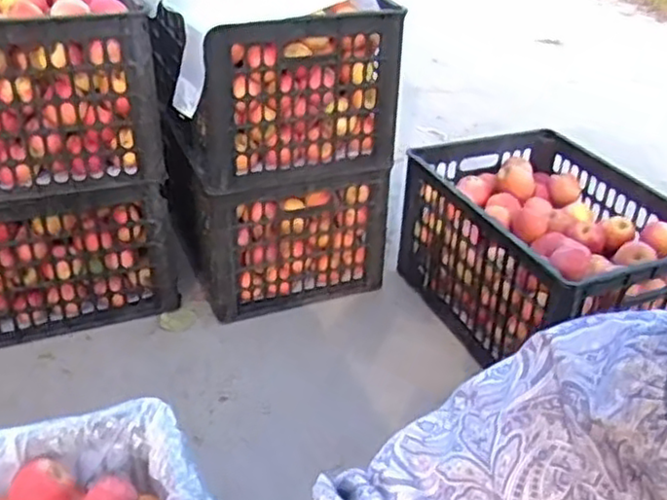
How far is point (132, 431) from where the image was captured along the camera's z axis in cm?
73.2

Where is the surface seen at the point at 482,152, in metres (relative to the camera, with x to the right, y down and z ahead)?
(0.301, -0.198, 1.411)

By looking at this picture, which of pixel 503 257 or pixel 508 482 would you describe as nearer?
pixel 508 482

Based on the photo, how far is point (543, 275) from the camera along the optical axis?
103.2 cm

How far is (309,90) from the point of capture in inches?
45.61

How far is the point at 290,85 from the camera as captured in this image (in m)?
1.140

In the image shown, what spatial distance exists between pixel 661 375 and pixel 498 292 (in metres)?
0.825

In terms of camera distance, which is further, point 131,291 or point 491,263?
point 131,291

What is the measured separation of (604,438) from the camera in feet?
1.108

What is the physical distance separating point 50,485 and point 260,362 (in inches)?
22.55

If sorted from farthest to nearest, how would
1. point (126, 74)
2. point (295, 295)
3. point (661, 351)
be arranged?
point (295, 295) → point (126, 74) → point (661, 351)

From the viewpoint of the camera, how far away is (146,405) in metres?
0.739

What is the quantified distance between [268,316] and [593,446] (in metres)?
1.020

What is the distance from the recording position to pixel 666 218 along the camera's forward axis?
3.865 ft

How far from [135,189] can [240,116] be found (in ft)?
0.719

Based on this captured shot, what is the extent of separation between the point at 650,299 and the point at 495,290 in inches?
9.32

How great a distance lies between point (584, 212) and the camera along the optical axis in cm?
127.8

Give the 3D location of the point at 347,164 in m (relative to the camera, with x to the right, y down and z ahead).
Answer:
(0.024, -0.147, 1.213)

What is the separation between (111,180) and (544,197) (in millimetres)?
796

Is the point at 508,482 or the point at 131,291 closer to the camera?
the point at 508,482

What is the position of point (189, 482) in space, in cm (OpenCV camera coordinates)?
(-13.3, 21.6, 65.5)

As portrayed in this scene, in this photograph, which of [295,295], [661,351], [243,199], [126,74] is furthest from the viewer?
[295,295]

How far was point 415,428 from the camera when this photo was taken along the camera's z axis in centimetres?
42.6
